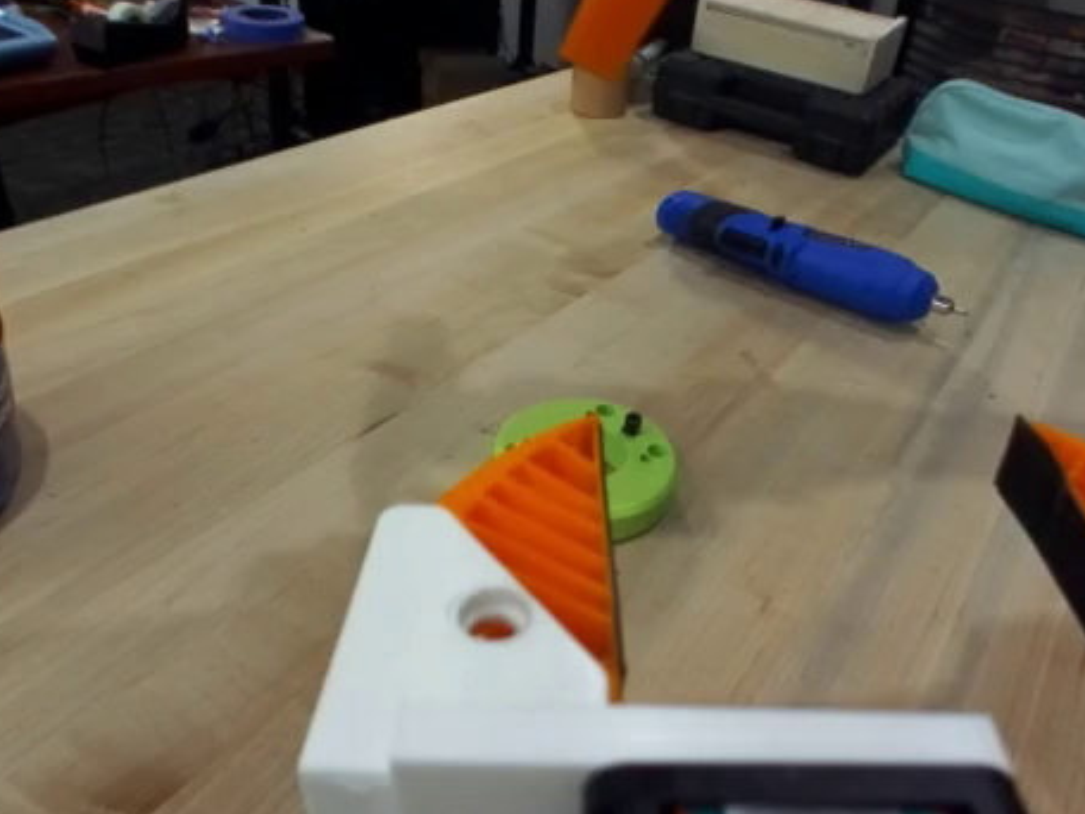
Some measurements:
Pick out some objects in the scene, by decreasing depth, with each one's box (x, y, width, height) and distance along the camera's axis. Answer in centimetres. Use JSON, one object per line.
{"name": "blue tape roll", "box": [219, 5, 86, 38], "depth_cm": 132.1}
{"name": "black plastic case", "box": [652, 50, 269, 126], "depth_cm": 81.5}
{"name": "blue electric screwdriver", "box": [657, 190, 307, 131], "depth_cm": 57.1}
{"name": "green round plastic disc", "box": [495, 397, 183, 146], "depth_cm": 40.8}

